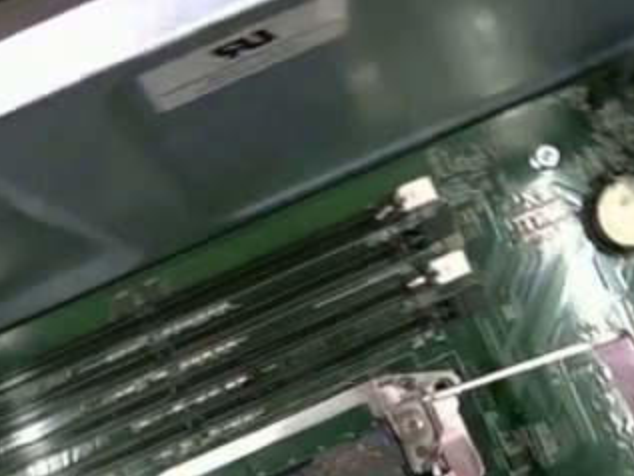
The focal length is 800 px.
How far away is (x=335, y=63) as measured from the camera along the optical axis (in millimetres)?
133

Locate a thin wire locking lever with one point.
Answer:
[525, 365]

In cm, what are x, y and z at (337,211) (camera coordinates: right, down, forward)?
(0.5, -0.7, 21.9)

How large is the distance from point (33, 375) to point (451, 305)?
0.116 m

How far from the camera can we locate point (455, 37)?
0.148 metres

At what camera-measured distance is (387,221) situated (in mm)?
216

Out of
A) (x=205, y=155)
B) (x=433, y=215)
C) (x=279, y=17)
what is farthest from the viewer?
(x=433, y=215)

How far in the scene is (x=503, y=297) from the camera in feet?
0.717

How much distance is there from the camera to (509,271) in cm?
22.0

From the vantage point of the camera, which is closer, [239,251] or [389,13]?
[389,13]

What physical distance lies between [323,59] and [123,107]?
3.4 cm

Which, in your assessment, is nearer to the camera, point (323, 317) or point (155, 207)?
point (155, 207)

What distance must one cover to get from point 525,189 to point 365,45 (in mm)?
106

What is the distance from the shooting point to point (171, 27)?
0.073m

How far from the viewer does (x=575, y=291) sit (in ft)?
0.719

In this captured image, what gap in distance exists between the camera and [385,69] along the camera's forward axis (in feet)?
0.488

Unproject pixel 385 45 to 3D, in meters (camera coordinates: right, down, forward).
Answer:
(0.011, -0.032, 0.135)
